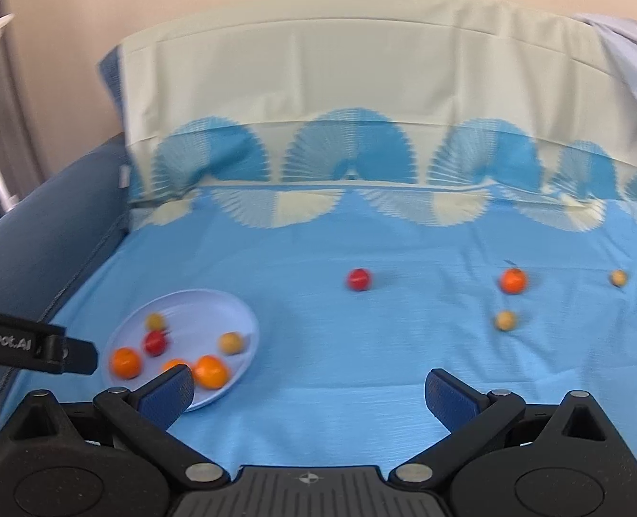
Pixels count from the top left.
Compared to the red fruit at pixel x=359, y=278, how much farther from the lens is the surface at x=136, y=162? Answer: 20.8 centimeters
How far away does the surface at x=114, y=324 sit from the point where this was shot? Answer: 44.1 centimeters
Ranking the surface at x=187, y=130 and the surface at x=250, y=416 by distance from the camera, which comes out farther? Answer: the surface at x=187, y=130
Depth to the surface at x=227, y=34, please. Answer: 59.5 centimeters
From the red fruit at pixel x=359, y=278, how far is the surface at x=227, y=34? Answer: 54.4 centimeters
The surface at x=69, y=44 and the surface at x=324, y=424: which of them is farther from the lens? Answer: the surface at x=69, y=44
